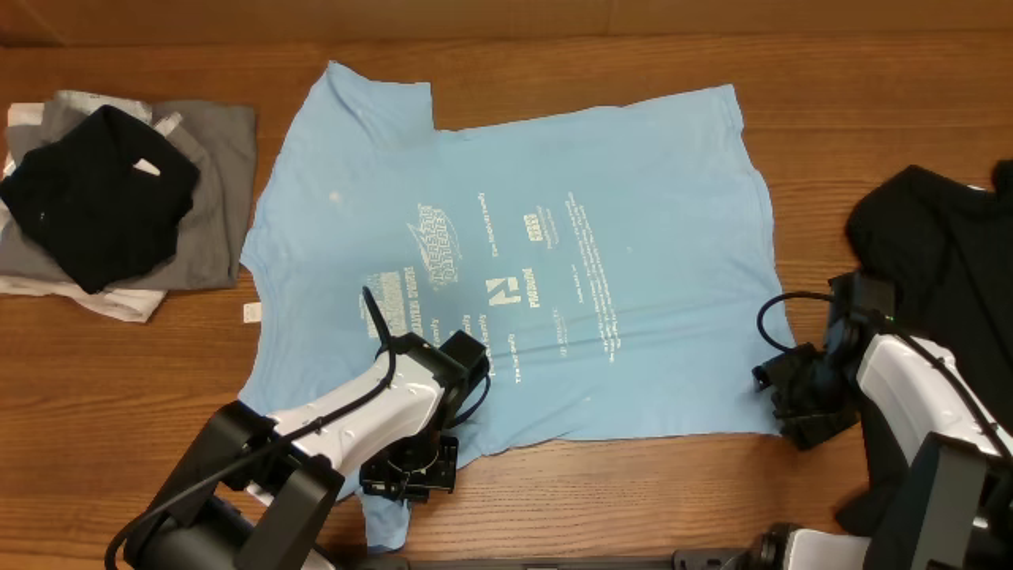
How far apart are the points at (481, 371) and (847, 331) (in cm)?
35.5
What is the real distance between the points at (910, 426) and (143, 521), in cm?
53.0
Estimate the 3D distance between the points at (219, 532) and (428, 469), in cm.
32.6
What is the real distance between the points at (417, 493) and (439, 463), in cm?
3.9
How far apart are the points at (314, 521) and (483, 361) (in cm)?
34.1
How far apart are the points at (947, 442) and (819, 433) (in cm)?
34.8
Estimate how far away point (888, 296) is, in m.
0.717
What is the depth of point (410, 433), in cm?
61.4
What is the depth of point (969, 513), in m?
0.434
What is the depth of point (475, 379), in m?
0.756
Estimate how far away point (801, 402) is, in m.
0.778
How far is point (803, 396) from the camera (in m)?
0.770
